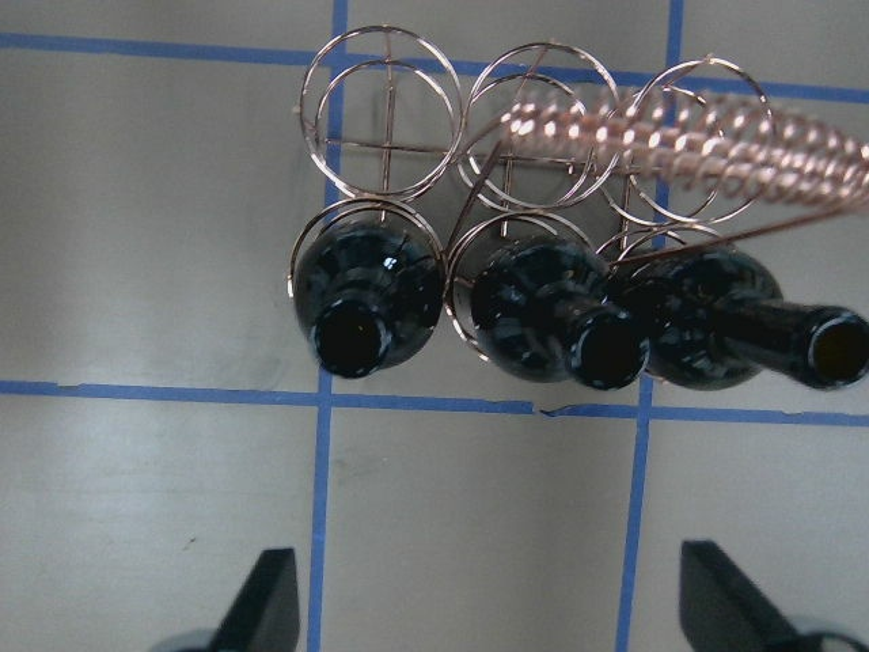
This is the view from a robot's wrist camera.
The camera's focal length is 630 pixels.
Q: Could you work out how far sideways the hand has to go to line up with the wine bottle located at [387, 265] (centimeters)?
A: 3.5 centimeters to the left
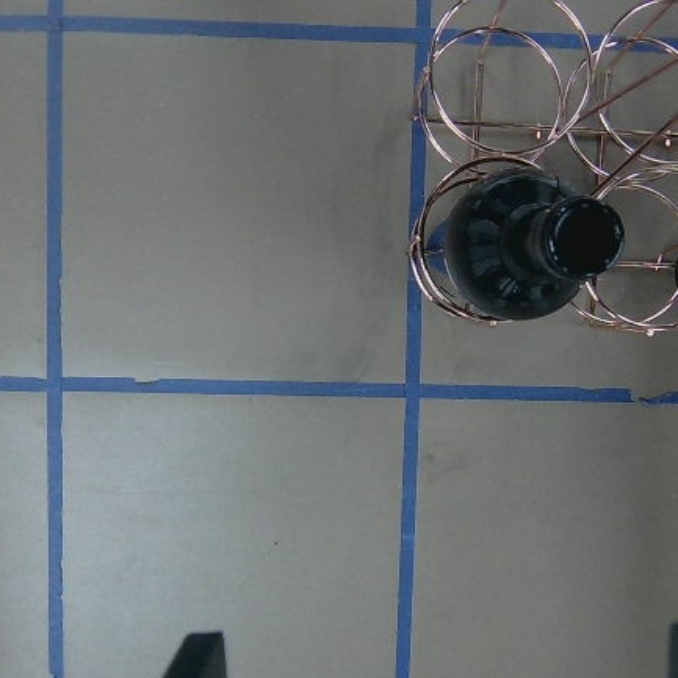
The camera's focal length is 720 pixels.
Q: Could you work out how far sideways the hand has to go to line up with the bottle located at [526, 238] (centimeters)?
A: 4.0 centimeters to the right
